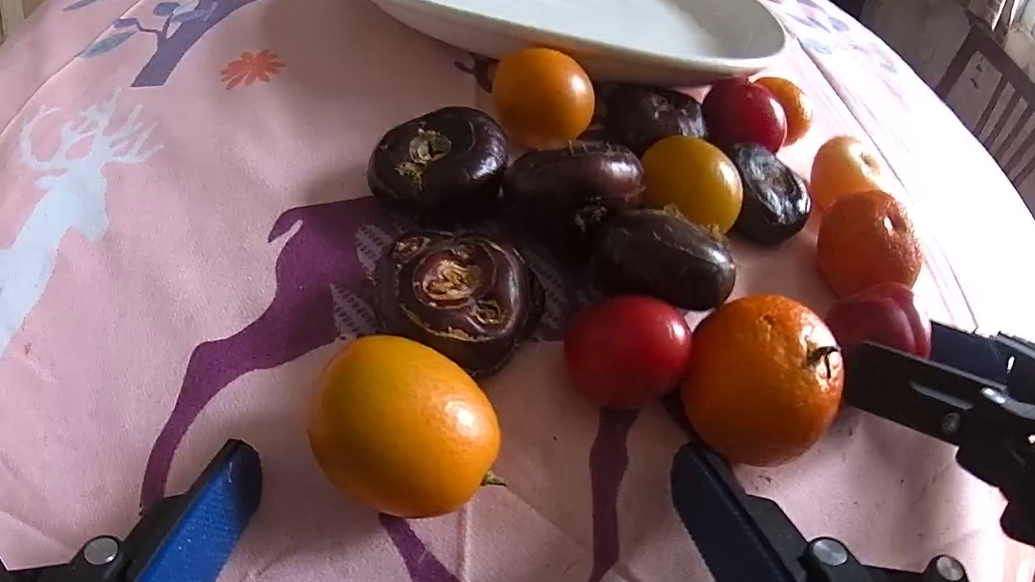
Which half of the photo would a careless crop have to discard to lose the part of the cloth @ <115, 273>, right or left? left
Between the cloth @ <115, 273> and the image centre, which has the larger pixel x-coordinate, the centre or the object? the centre
